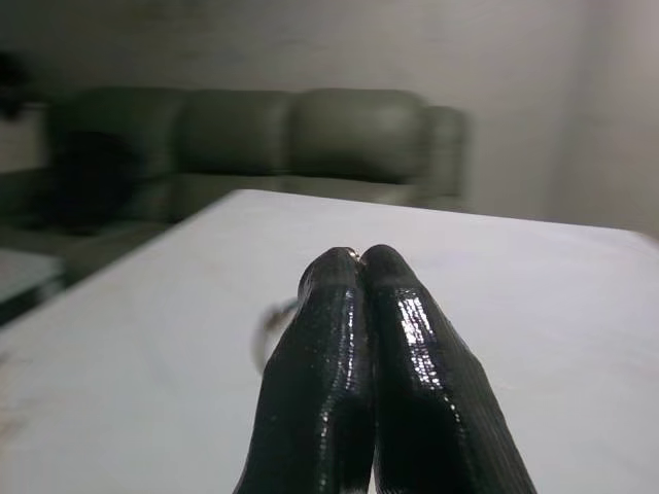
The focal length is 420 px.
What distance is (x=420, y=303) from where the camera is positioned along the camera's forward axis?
0.233 ft

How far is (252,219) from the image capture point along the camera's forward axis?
2.617ft

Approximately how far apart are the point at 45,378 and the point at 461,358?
14.46 inches

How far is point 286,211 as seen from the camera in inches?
32.84

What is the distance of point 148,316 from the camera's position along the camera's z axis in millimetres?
417

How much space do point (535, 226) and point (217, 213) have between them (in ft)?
2.125

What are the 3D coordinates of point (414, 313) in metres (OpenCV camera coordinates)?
(0.014, 0.012, 0.069)

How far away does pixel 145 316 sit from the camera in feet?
1.367

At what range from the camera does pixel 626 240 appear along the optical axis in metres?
0.845

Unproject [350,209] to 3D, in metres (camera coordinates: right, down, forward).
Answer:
(0.047, -0.068, 0.856)

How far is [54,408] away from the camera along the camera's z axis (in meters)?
0.299

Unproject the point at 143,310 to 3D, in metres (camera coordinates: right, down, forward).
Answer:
(-0.188, 0.069, 0.427)

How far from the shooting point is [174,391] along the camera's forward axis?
0.320 meters

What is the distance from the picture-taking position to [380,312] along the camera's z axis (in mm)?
71
